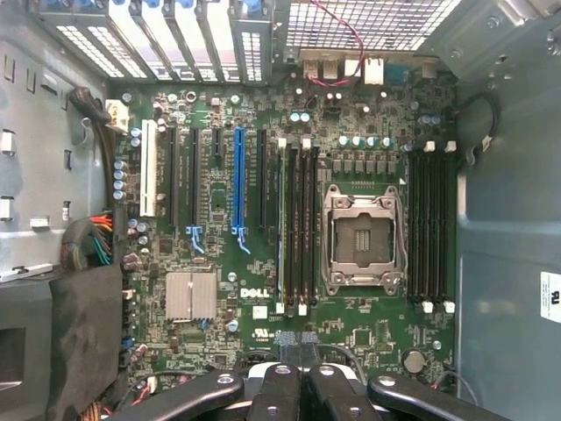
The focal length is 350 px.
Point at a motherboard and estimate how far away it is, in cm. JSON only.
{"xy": [277, 201], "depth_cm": 32.6}
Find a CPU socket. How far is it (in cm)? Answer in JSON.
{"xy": [363, 227], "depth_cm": 32.7}
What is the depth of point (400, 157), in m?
0.332
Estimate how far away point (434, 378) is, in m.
0.329
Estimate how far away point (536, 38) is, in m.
0.219
